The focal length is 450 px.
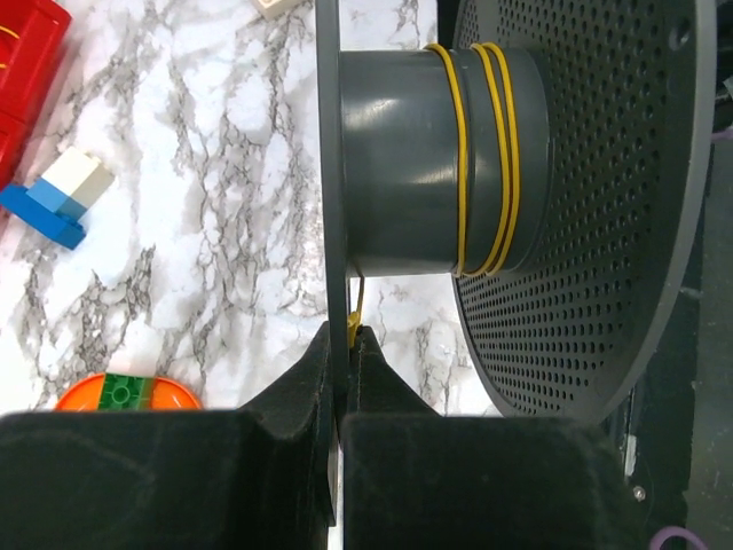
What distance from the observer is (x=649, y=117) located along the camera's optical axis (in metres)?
0.098

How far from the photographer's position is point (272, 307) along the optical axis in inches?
16.35

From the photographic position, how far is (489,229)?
146 millimetres

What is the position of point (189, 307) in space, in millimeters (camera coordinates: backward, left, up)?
(-409, 165, -25)

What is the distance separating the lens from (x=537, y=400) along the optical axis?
145 millimetres

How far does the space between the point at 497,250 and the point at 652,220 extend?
0.058 metres

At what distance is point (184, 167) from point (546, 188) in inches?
15.30

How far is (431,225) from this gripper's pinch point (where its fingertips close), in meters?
0.045

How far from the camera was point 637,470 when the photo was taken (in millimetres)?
410

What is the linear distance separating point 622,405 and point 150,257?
467 millimetres

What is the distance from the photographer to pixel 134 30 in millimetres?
464

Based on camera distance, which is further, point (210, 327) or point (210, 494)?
point (210, 327)

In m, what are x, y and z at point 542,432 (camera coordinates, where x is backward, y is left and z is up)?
(-0.033, -0.013, -0.011)

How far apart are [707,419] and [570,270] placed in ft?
1.383

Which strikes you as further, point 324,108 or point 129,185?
point 129,185

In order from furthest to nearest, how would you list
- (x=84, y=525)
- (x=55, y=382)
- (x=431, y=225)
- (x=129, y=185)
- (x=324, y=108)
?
(x=129, y=185), (x=55, y=382), (x=431, y=225), (x=324, y=108), (x=84, y=525)

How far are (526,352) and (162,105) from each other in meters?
0.444

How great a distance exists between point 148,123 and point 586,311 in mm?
458

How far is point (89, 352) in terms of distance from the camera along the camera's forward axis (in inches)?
15.49

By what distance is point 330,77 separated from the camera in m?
0.082

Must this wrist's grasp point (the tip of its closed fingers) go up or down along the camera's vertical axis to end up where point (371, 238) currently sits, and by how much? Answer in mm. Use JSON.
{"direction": "up", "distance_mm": 32}

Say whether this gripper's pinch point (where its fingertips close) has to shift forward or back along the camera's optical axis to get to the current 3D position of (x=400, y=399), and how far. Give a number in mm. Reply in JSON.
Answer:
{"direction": "back", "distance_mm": 63}

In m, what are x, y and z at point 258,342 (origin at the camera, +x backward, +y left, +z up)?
(-0.408, 0.101, -0.056)

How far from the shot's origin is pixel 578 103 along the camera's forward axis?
0.397 feet

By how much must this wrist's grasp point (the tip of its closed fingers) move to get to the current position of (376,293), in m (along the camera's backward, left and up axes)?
(-0.277, -0.013, 0.006)

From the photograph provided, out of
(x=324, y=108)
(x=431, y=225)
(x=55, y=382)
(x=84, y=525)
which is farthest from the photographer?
(x=55, y=382)
